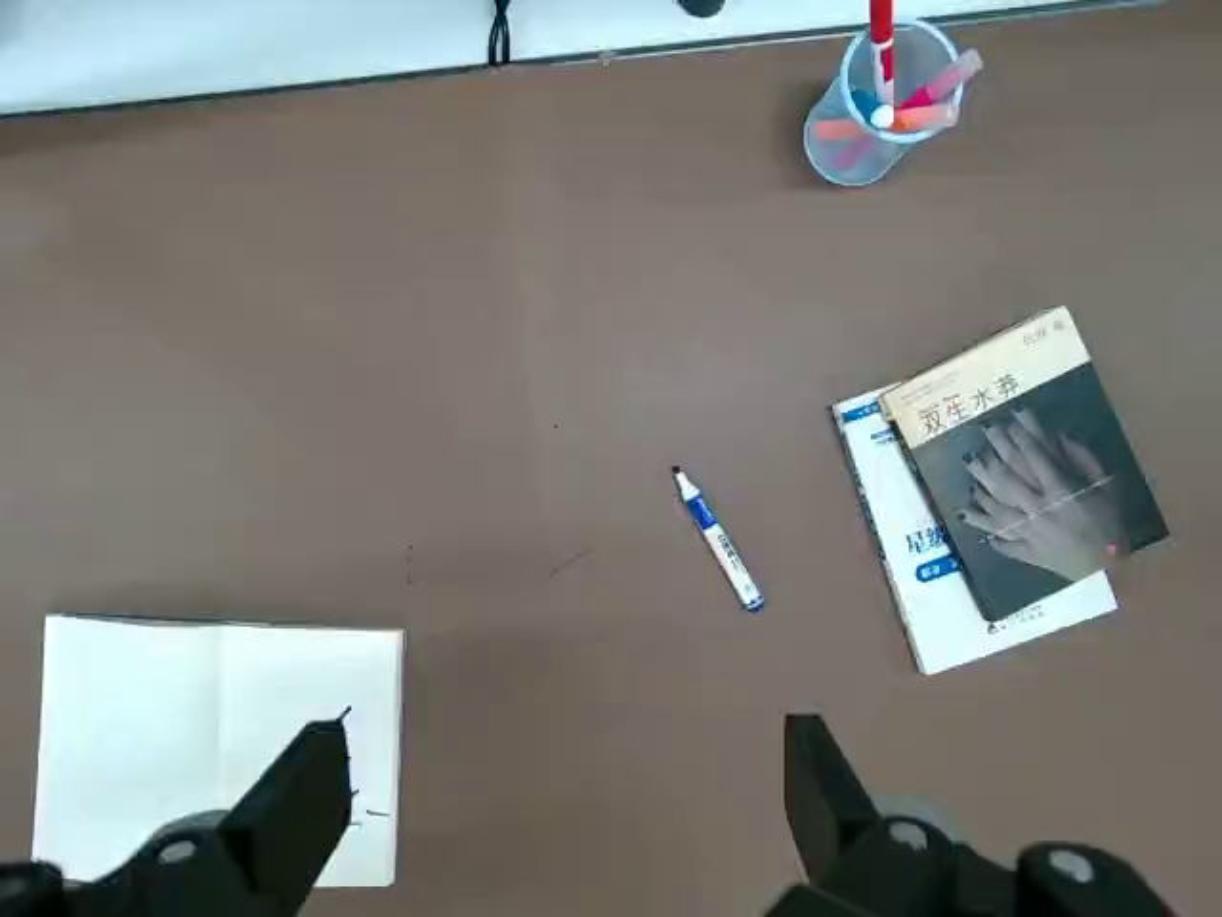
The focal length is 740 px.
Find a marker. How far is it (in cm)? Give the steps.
Position in the image: (732, 564)
Edges: (676, 467), (757, 610)
Span in pixels = √((757 − 676)² + (610 − 467)²) = 164 px
Actual span ≈ 13.6 cm
Distance from the camera = focal length × actual span / span in pixels = 740 × 13.6 / 164 = 61.4 cm
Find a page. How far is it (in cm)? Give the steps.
Position in the image: (128, 744)
Edges: (38, 746), (215, 755)
Span in pixels = √((215 − 38)² + (755 − 746)²) = 177 px
Actual span ≈ 14.4 cm
Distance from the camera = focal length × actual span / span in pixels = 740 × 14.4 / 177 = 60.2 cm
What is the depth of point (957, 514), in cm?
60.1
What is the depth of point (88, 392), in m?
0.610
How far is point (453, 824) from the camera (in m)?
0.614
